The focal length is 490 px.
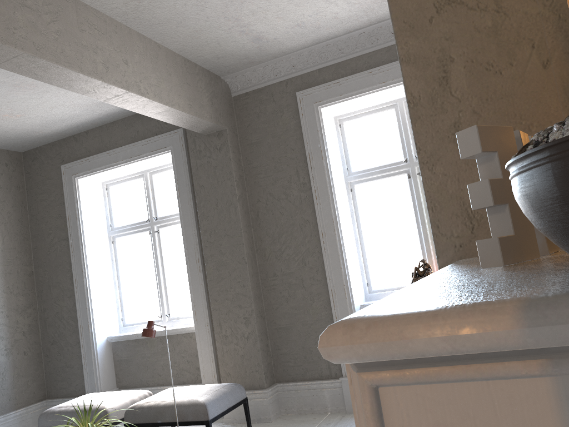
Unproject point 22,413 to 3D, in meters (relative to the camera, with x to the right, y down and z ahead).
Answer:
(-3.15, 2.23, 5.47)

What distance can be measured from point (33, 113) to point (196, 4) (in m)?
2.51

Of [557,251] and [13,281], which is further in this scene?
[13,281]

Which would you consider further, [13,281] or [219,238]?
[13,281]

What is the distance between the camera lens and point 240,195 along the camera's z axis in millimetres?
4765

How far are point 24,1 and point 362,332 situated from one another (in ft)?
11.0

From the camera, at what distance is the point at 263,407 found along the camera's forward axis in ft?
14.7

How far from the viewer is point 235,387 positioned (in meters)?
4.13

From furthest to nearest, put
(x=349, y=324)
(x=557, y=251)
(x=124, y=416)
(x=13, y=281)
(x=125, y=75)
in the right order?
(x=13, y=281), (x=124, y=416), (x=125, y=75), (x=557, y=251), (x=349, y=324)

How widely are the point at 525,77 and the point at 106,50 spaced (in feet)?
10.7

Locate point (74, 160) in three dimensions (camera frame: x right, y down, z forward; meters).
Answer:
(-2.73, -0.62, 5.79)

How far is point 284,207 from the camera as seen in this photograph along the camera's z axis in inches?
186

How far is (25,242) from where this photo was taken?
595 centimetres

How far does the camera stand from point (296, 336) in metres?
4.62

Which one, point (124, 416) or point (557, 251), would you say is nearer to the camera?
point (557, 251)

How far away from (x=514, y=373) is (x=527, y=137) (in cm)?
41

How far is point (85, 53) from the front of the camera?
3.22m

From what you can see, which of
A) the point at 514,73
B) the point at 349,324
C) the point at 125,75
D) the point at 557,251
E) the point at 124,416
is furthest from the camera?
the point at 124,416

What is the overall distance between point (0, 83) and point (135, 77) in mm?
1506

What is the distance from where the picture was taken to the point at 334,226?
4487 millimetres

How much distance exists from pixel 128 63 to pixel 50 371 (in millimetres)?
4079

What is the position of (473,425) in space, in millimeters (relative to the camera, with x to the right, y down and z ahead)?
(80, 100, 233)

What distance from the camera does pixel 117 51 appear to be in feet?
11.5
